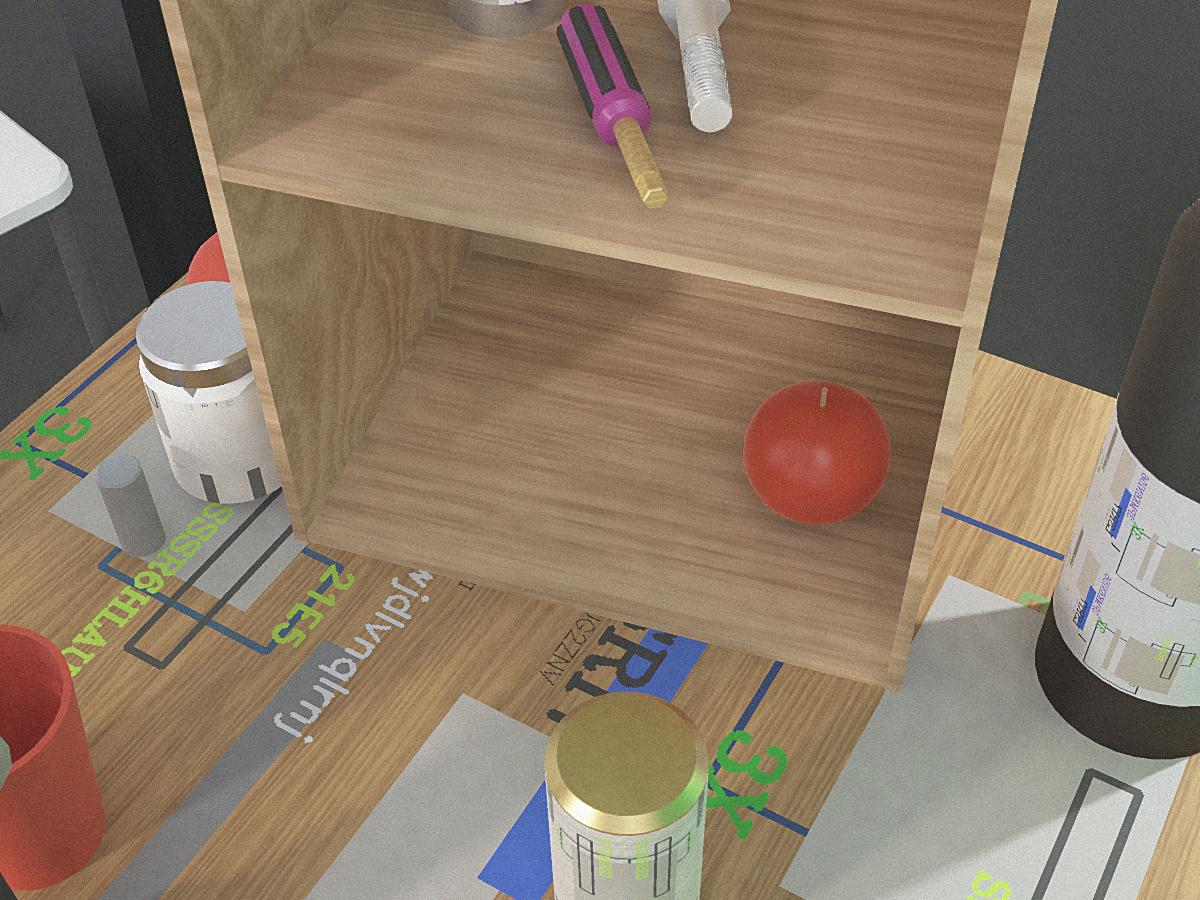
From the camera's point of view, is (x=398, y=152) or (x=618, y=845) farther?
(x=398, y=152)

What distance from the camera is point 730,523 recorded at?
72.0 cm

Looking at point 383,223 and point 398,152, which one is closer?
point 398,152

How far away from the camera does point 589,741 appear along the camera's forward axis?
0.492 metres

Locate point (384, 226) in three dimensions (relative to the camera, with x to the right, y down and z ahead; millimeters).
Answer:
(-103, -107, 730)

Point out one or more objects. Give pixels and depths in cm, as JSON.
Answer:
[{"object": "jar", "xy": [206, 394], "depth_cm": 68.5}, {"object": "cylinder", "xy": [130, 505], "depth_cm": 69.3}]

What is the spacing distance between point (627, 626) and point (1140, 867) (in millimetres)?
235

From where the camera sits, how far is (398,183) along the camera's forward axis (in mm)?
556

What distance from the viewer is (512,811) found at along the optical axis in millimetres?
625

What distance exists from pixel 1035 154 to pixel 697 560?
1.866 m

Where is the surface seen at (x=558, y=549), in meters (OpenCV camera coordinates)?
(-0.019, 0.047, 0.711)

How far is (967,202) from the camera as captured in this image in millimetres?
543

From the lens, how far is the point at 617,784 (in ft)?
1.577

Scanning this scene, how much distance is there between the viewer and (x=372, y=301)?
736 mm

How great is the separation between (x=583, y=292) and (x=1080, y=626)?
0.339 meters

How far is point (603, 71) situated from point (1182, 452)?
9.74 inches

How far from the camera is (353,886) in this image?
603 mm

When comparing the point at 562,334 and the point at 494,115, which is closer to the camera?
the point at 494,115
